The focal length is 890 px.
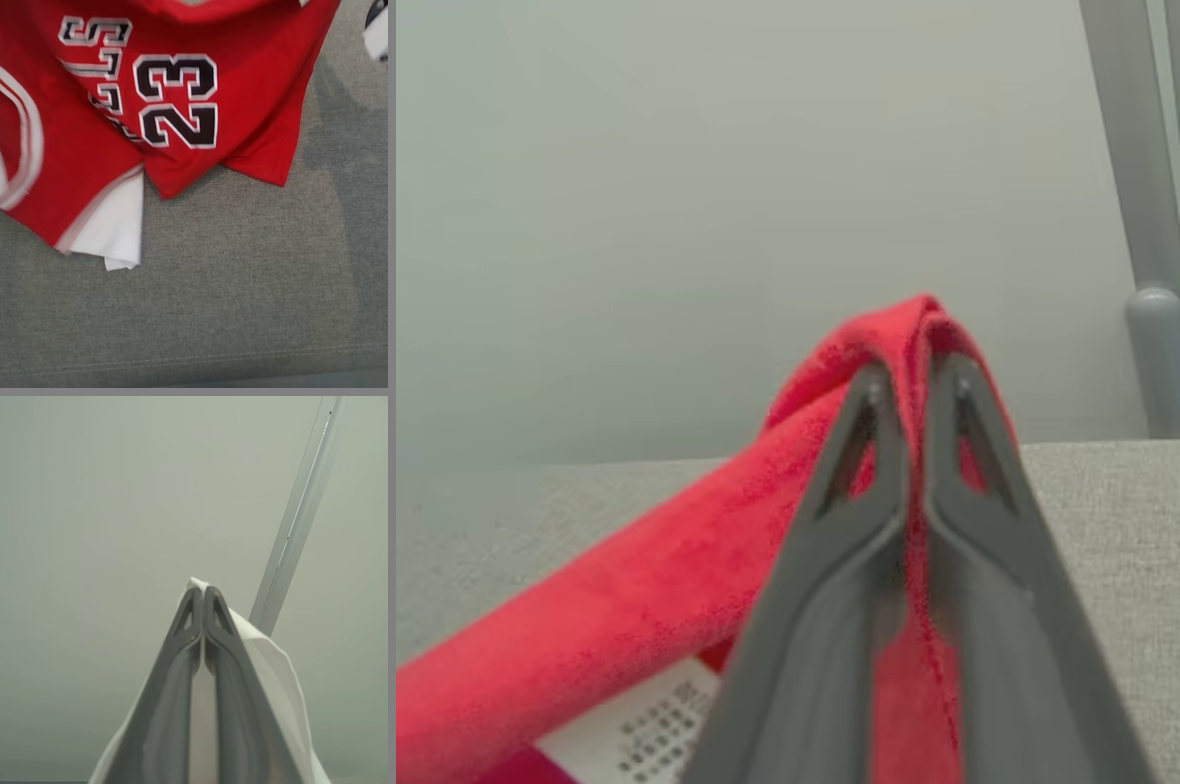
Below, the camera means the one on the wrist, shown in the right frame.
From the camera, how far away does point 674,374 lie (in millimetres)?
808

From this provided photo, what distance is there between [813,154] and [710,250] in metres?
0.13

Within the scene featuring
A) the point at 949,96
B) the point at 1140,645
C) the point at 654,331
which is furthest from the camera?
the point at 654,331

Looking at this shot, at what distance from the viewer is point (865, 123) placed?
0.57 m

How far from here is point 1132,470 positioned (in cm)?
36.8

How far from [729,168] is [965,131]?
0.17 metres

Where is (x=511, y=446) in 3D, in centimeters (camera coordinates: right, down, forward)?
(-28.5, 5.5, 96.8)

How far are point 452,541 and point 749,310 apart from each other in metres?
0.31

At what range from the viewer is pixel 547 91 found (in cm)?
63.5

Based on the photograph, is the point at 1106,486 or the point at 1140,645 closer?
the point at 1140,645

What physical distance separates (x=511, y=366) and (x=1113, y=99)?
0.60 meters

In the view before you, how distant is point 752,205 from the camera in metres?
0.65

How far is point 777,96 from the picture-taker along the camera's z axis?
58.0 cm

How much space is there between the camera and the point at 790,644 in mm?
70

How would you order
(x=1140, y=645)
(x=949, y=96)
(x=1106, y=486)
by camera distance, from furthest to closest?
(x=949, y=96)
(x=1106, y=486)
(x=1140, y=645)

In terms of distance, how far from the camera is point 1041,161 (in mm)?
552

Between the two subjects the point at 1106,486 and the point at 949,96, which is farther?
the point at 949,96

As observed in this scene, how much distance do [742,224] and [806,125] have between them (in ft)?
0.34

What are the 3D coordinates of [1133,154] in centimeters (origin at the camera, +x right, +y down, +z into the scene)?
(21.7, -14.8, 53.0)

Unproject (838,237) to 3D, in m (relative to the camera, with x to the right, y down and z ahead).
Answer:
(0.036, -0.113, 0.645)

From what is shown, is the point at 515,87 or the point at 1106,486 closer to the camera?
the point at 1106,486

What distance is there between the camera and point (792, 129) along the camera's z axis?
0.59 metres

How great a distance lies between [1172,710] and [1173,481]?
0.11 metres
